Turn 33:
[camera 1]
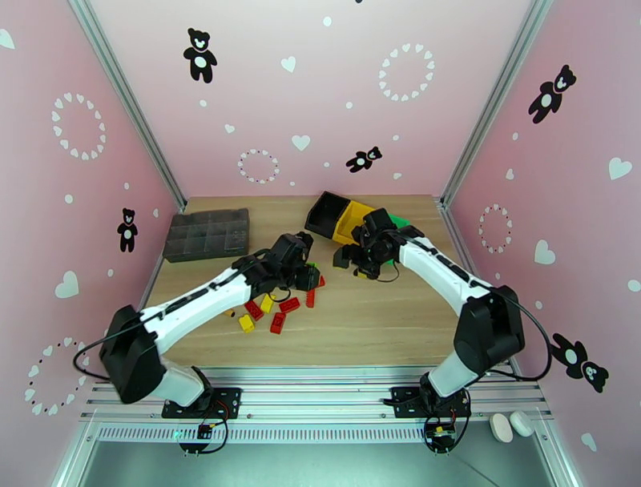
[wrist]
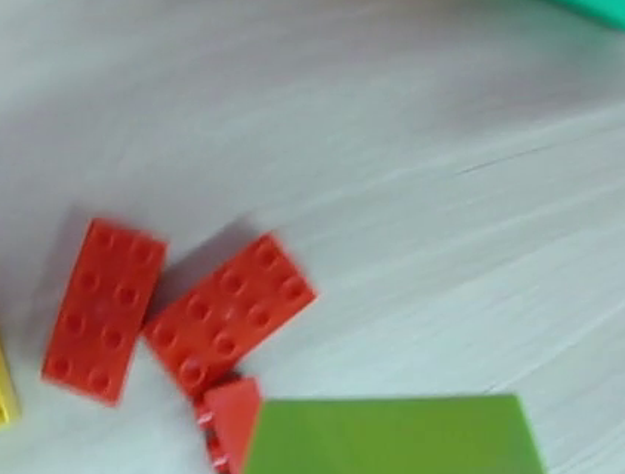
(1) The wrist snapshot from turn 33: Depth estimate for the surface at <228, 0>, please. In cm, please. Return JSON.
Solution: {"estimate_cm": 27.7}
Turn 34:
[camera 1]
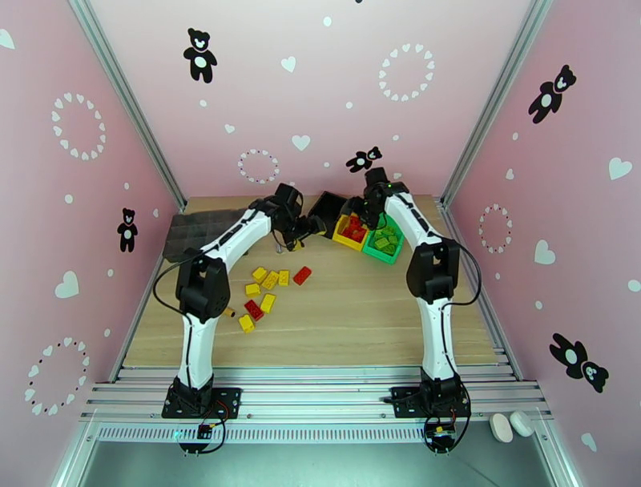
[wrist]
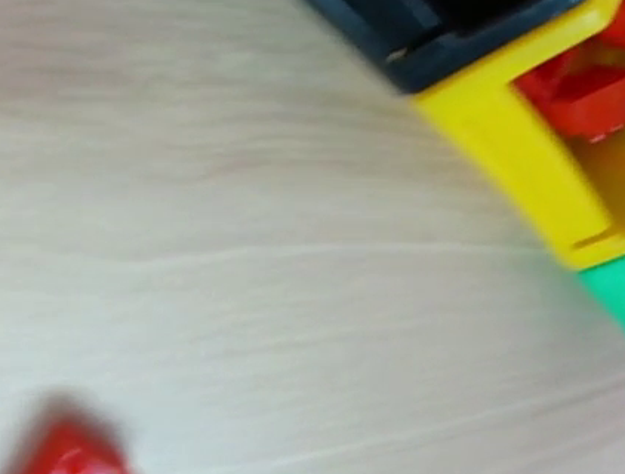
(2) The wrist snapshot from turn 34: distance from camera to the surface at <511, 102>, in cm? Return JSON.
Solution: {"estimate_cm": 19.1}
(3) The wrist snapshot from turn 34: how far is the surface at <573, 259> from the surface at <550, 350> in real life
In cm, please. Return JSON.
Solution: {"estimate_cm": 7.9}
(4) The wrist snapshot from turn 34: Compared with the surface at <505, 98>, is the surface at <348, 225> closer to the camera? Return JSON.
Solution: {"estimate": false}
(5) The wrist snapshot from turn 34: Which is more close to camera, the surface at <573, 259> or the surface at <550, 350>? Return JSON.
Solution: {"estimate": "surface at <573, 259>"}
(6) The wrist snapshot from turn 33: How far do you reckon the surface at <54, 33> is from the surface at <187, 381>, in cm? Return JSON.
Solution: {"estimate_cm": 16.8}
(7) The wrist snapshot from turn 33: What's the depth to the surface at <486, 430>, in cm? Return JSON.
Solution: {"estimate_cm": 6.4}
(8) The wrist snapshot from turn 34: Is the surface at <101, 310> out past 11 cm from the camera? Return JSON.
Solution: {"estimate": true}
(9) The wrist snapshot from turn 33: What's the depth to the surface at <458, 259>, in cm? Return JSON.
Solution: {"estimate_cm": 27.2}
